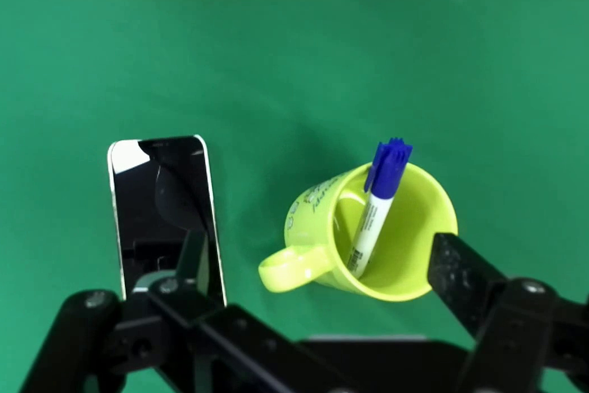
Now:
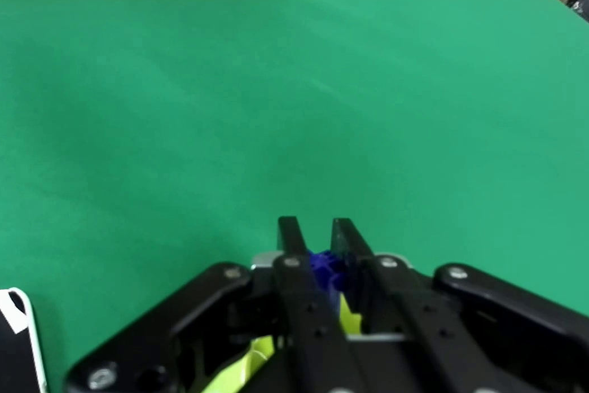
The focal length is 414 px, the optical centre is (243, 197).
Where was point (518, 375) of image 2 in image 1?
on the gripper
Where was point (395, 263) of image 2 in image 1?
on the gripper
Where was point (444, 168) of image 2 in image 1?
[549, 96]
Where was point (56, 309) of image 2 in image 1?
[221, 155]
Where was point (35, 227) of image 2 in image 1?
[210, 95]
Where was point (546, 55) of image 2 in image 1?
out of view
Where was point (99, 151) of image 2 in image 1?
[257, 41]
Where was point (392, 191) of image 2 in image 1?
[492, 110]
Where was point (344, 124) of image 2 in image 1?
[465, 40]
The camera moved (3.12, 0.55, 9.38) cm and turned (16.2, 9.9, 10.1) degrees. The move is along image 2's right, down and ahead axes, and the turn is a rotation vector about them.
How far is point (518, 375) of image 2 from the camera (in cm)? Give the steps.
Same point in image 1: it moves with the camera, so can't triangulate
Depth by eye ~ 10.3 cm
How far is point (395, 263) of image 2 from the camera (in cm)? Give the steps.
Same point in image 1: it moves with the camera, so can't triangulate
Depth by eye ~ 12.7 cm
